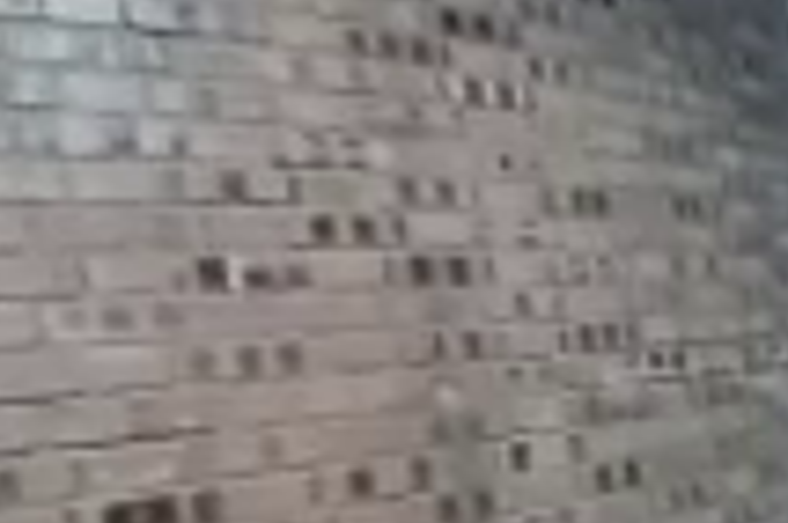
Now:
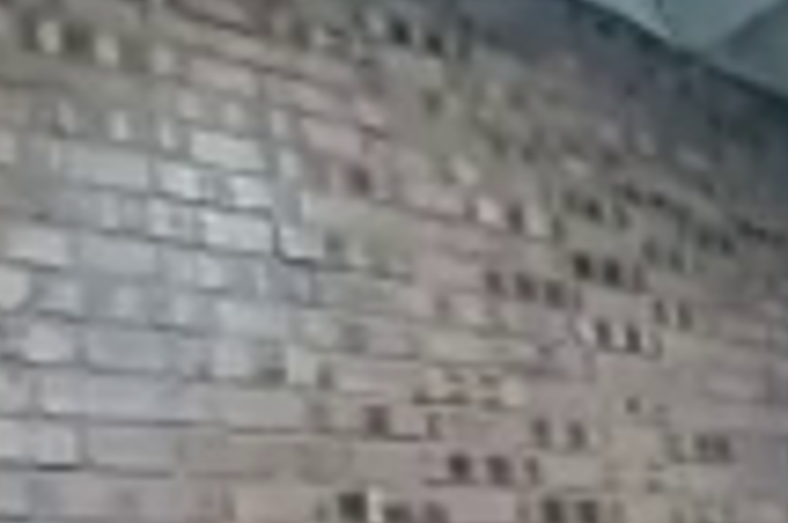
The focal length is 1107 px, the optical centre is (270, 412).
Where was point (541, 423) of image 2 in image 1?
[408, 182]
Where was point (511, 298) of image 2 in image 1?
[375, 57]
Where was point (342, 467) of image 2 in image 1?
[200, 235]
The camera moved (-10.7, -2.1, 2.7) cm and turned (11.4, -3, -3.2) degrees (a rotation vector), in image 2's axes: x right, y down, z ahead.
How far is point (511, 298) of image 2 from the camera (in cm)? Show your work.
Match in image 1: (375, 57)
Lens distortion: too large to triangulate
Depth by eye ≈ 170.6 cm
